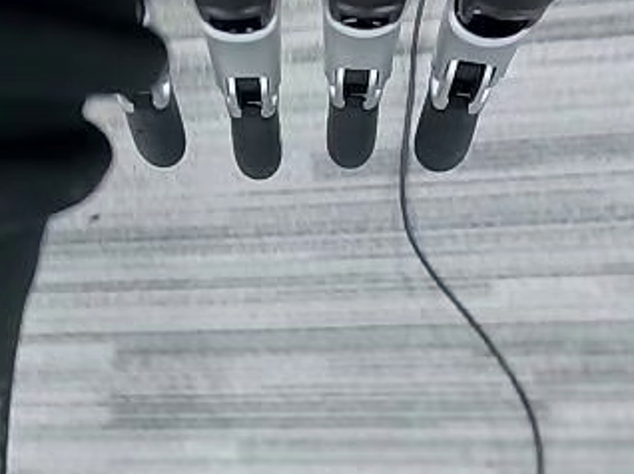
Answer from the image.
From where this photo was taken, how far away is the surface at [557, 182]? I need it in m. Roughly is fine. Somewhere near 0.64 m.
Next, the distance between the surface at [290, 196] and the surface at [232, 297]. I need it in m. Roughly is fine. I'd say 0.12 m.
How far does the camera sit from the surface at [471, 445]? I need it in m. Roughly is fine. 0.59 m from the camera.
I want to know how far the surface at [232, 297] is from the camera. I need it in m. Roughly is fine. 0.62 m from the camera.
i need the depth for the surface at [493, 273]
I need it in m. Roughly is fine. 0.62 m from the camera.
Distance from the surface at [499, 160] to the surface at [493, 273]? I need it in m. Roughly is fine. Somewhere around 0.11 m.
